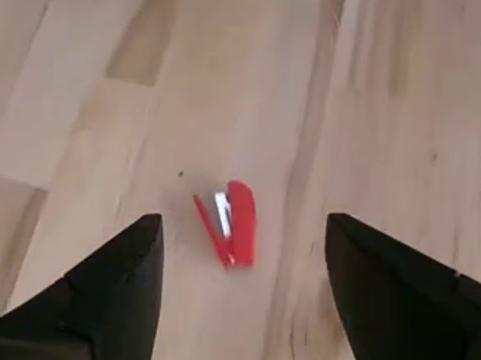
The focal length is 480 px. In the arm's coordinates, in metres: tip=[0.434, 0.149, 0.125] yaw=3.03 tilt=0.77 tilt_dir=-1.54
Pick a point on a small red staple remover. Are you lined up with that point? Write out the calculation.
Small red staple remover: at (234, 233)
Going straight down, the gripper lands at: (262, 294)
Error right in the image ≈ -0.012 m
Error up in the image ≈ 0.027 m
Image right, in the arm's axes = (cos(yaw), sin(yaw)) = (cos(3.03), sin(3.03)) = (-0.994, 0.111)
Image up, in the arm's axes = (-sin(yaw), cos(yaw)) = (-0.111, -0.994)
Move = error right × image right + error up × image up = -0.012 × (-0.994, 0.111) + 0.027 × (-0.111, -0.994) = (0.009, -0.028) m
Target = tip + move = (0.434, 0.149) + (0.009, -0.028) = (0.443, 0.121) m
Distance to move = √(0.009² + (-0.028)²) = 0.029 m
Lined up (within 0.02 m)? 0.029 ≥ 0.02, so no
